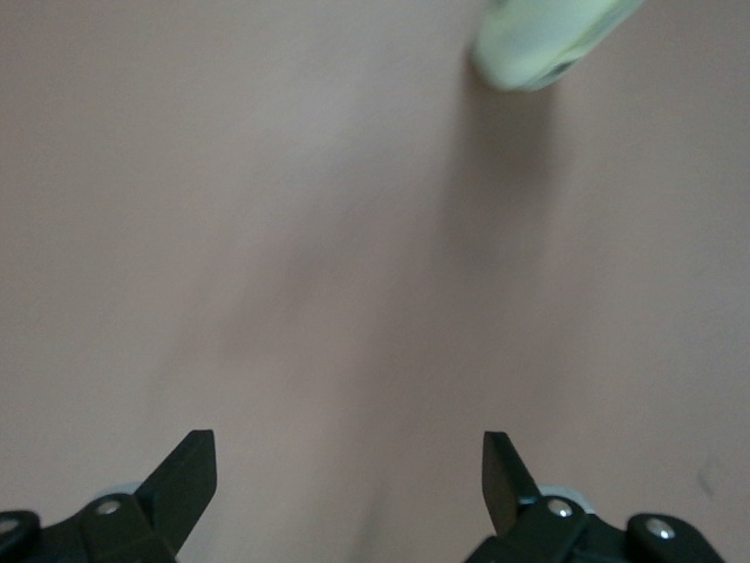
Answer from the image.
The lateral correction needed for the can at x=550, y=39 is to the right.
Measured along the approach axis, the fingertips are short of the can at x=550, y=39 by 0.105 metres.
